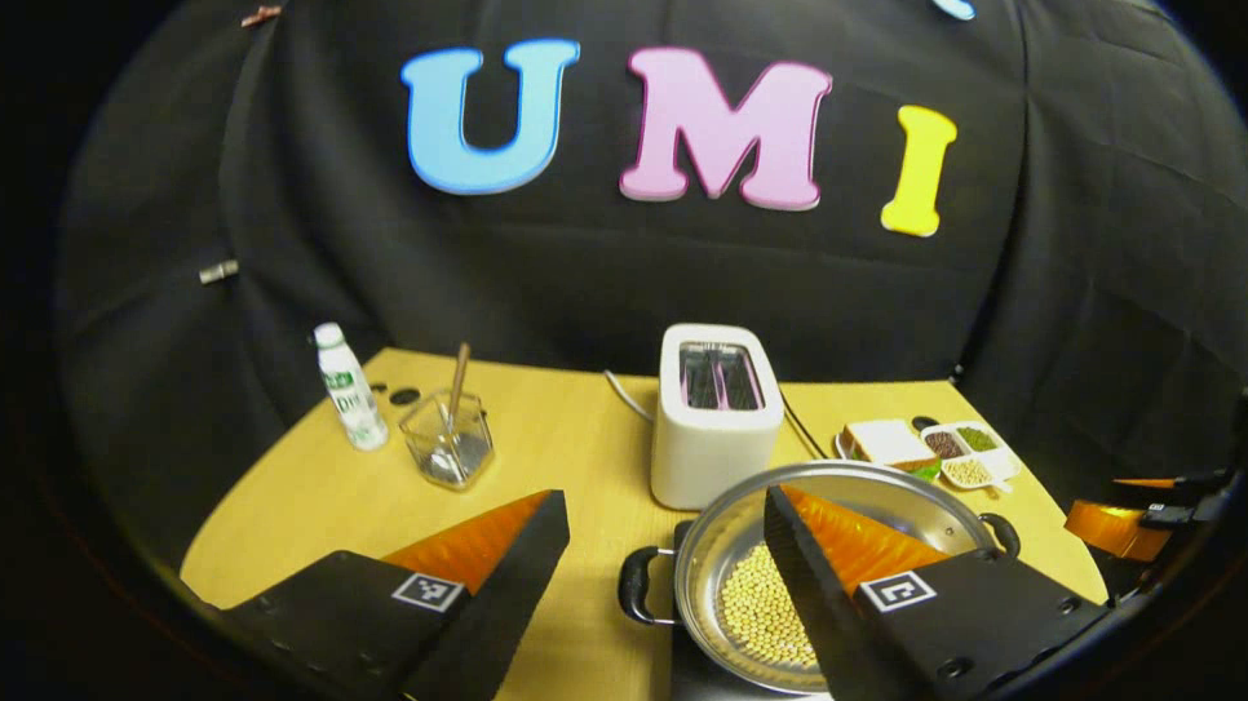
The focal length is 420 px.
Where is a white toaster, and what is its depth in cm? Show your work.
Position in the image: (721, 394)
Edge pixels: (656, 412), (780, 424)
Size in pixels = sqrt((780 - 656)^2 + (424 - 412)^2) = 125 px
Real size: about 11.4 cm
Distance = focal length * real size / size in pixels = 420 * 11.4 / 125 = 38.3 cm
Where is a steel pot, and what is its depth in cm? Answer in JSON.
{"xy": [870, 488], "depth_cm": 32.6}
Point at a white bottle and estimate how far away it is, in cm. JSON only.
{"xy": [341, 372], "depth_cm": 38.6}
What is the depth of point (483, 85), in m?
0.583
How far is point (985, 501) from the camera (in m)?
0.402
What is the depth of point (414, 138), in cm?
60.3
